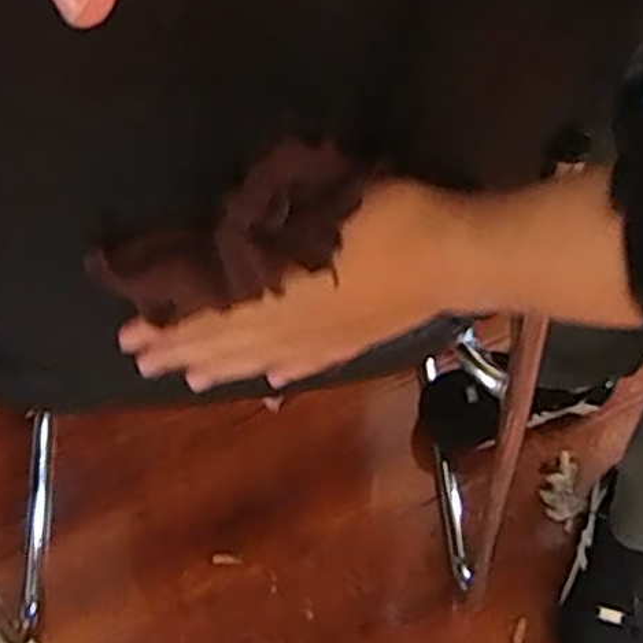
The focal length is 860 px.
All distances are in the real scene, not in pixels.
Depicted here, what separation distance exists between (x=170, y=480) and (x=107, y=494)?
7.4cm

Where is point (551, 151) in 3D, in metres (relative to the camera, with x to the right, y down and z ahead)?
(0.109, -0.080, 0.424)

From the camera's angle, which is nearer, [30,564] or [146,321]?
[146,321]

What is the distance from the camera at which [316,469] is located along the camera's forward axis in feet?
3.182

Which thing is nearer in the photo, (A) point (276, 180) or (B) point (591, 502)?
(A) point (276, 180)

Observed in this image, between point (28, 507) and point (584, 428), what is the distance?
2.022 feet

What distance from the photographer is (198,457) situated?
3.165ft

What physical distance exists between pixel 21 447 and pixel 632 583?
0.658 m

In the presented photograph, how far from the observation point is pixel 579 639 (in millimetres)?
803

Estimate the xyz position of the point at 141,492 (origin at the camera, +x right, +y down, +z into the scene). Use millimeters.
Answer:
(-201, 191, 942)

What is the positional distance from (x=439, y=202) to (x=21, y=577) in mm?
750

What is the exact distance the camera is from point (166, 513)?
36.49 inches

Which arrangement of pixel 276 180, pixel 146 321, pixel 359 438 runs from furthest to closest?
pixel 359 438 > pixel 146 321 > pixel 276 180

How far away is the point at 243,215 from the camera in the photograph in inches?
13.09

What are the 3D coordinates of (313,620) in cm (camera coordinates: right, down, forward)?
(-0.8, 30.7, 86.5)

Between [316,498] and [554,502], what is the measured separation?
25.5 centimetres

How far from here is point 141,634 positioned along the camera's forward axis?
2.803 feet

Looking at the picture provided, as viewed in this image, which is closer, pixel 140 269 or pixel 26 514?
pixel 140 269

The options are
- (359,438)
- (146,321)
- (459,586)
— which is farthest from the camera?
(359,438)

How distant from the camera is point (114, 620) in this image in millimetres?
862

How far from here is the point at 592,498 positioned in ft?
2.932

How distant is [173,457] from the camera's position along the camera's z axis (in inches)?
37.82

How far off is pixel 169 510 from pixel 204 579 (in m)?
0.089
